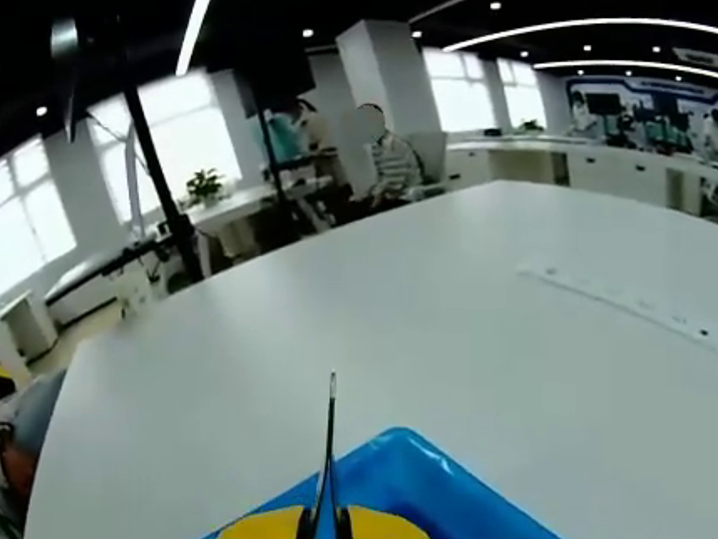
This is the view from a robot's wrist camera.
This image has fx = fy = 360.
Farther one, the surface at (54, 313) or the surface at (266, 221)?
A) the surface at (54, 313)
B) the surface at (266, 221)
A
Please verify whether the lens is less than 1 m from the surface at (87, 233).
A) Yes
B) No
B
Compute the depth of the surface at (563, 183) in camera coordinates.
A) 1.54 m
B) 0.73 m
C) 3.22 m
C
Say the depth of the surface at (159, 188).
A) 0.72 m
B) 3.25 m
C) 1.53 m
A
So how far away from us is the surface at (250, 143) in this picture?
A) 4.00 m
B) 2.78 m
A
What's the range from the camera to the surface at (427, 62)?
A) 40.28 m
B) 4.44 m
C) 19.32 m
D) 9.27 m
B
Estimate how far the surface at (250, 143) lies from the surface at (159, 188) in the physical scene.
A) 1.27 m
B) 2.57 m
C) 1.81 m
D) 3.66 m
D
